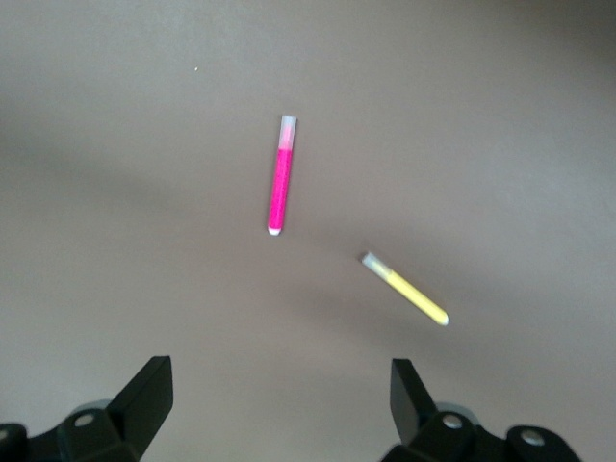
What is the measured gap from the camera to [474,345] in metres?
0.475

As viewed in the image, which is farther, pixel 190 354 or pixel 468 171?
pixel 190 354

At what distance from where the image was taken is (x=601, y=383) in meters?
0.487

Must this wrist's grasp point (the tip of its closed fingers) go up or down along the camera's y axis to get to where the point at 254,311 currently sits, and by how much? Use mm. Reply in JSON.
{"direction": "down", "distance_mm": 39}

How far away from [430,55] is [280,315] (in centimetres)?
34.3

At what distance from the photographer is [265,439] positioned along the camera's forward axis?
515 mm

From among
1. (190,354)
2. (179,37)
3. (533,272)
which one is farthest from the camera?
(190,354)

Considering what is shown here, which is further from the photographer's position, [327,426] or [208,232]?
[327,426]

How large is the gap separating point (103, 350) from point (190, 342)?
4.58 inches

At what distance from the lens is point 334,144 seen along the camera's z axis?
415mm

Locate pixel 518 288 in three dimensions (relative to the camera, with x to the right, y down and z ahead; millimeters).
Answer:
(256, 69, 456)

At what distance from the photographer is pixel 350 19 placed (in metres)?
0.384

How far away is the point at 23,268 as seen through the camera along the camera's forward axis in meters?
0.455

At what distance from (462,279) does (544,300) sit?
0.109 metres

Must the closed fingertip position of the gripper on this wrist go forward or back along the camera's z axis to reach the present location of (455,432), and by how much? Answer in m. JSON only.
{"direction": "back", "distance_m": 0.064}

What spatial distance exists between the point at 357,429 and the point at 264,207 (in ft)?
1.086

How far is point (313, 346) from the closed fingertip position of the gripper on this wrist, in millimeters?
325

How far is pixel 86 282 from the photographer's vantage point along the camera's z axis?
0.459m

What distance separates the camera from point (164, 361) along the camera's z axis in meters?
0.142

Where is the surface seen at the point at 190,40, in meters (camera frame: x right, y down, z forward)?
(-0.127, -0.202, 0.390)

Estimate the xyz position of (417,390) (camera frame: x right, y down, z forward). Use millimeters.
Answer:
(35, 52, 122)

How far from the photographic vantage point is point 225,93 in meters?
0.403

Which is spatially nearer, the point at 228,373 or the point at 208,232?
the point at 208,232

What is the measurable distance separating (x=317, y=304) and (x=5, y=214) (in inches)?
15.29

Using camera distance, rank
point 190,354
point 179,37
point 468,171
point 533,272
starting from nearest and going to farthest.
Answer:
point 179,37 → point 468,171 → point 533,272 → point 190,354

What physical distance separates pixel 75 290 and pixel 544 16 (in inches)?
24.30

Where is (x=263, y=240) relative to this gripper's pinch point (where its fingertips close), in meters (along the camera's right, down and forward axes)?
(-0.045, -0.051, 0.280)
